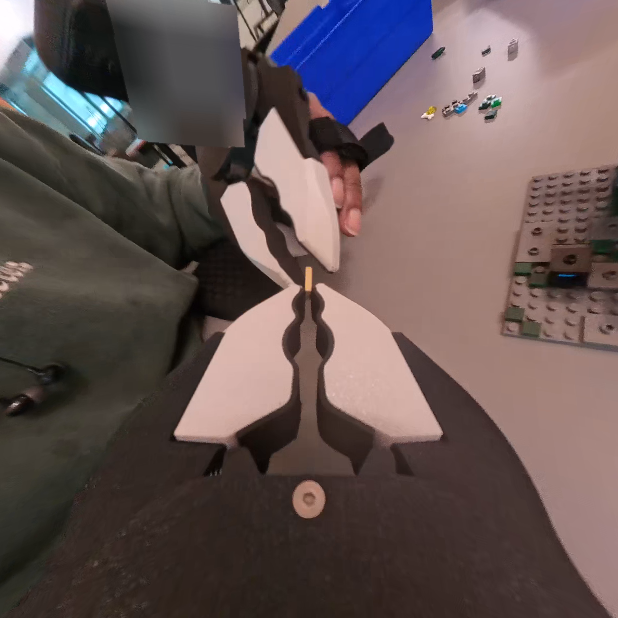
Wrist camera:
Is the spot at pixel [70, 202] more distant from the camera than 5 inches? yes
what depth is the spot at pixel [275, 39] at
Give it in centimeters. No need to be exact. roughly 82 centimeters
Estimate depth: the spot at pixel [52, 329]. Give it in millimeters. roughly 199 millimeters
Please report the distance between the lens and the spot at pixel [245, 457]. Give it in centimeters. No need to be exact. roughly 6 centimeters
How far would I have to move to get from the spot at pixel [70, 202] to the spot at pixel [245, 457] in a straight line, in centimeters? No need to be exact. roughly 33 centimeters
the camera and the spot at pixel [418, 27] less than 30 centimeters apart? no
